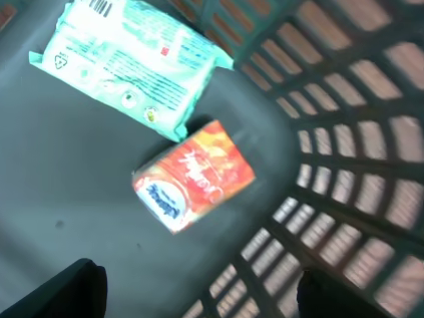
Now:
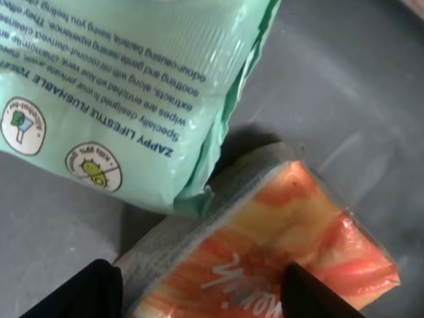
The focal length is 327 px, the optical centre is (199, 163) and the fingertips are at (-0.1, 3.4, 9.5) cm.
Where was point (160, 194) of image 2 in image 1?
[170, 124]
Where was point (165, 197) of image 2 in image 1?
[171, 125]
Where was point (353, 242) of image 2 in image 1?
[238, 156]
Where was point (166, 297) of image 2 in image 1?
[165, 162]
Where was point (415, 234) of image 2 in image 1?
[266, 170]
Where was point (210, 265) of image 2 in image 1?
[184, 152]
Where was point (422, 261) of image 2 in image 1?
[268, 182]
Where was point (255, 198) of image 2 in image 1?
[203, 130]
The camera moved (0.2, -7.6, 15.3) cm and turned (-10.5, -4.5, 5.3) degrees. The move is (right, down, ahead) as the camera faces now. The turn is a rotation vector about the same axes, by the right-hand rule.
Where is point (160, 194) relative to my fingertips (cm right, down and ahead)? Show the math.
Same point in image 1: (170, 124)
Lens distortion: small
Corrected for the turn = (170, 124) rotated by (10.5, 4.5, -5.3) degrees = (189, 63)
Disparity in y = 63 − 194 = -131 px
Pixels from centre = 63 − 163 = -100 px
Depth = (focal length × move down − pixels from centre × move ahead) ÷ disparity = (327 × (-7.6) − (-100) × 15.3) ÷ (-131) = (-2485.2 − (-1530)) ÷ (-131) = -955.2 ÷ (-131) = 7.3 cm
Right of the camera = (x − centre x) × depth ÷ focal length = (160 − 199) × 7.3 ÷ 327 = -0.9 cm
Down from the camera = (y − centre y) × depth ÷ focal length = (194 − 163) × 7.3 ÷ 327 = 0.7 cm
From the fingertips = (right, down, depth) − fingertips = (-0.9, 0.7, 7.3) − (-0.1, 3.4, 9.5) = (-0.8, -2.7, -2.2) cm
Is that point where the fingertips would close? no
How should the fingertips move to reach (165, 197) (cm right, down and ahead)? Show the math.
Same point in image 1: (171, 125)
Lens distortion: small
Corrected for the turn = (171, 125) rotated by (10.5, 4.5, -5.3) degrees = (190, 64)
Disparity in y = 64 − 197 = -133 px
Pixels from centre = 64 − 163 = -99 px
Depth = (focal length × move down − pixels from centre × move ahead) ÷ disparity = (327 × (-7.6) − (-99) × 15.3) ÷ (-133) = (-2485.2 − (-1514.7)) ÷ (-133) = -970.5 ÷ (-133) = 7.3 cm
Right of the camera = (x − centre x) × depth ÷ focal length = (165 − 199) × 7.3 ÷ 327 = -0.8 cm
Down from the camera = (y − centre y) × depth ÷ focal length = (197 − 163) × 7.3 ÷ 327 = 0.8 cm
From the fingertips = (right, down, depth) − fingertips = (-0.8, 0.8, 7.3) − (-0.1, 3.4, 9.5) = (-0.7, -2.6, -2.2) cm
Is that point where the fingertips would close? no
